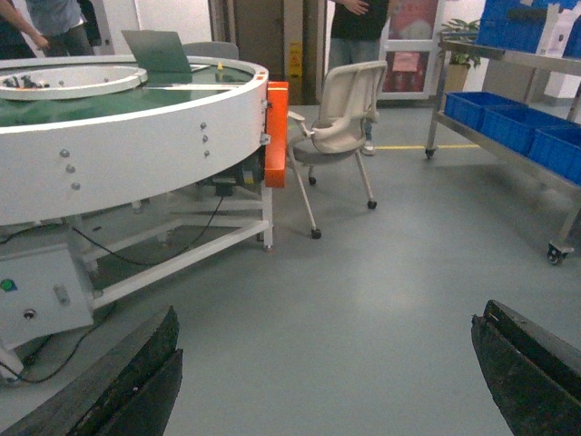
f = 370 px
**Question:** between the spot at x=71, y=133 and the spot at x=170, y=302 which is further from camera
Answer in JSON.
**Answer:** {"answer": "spot at x=170, y=302"}

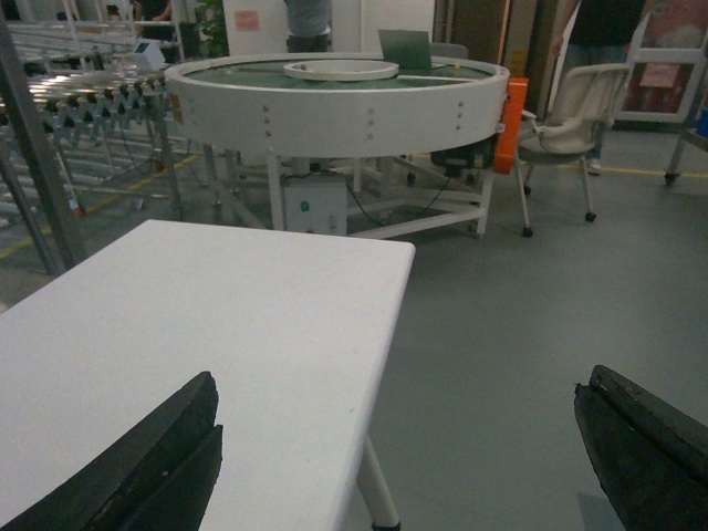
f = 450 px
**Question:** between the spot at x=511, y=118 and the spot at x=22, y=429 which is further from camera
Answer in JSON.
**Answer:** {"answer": "spot at x=511, y=118"}

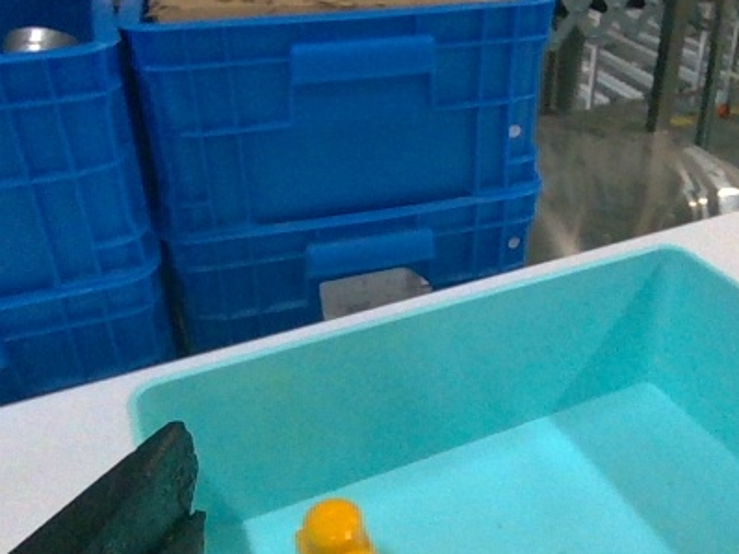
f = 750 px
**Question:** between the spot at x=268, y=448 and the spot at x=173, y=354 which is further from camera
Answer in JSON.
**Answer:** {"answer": "spot at x=173, y=354"}

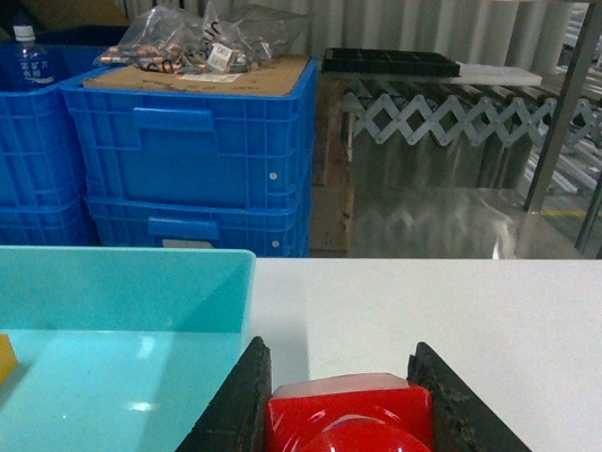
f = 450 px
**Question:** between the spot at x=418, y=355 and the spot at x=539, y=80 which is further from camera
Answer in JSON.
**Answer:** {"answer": "spot at x=539, y=80"}

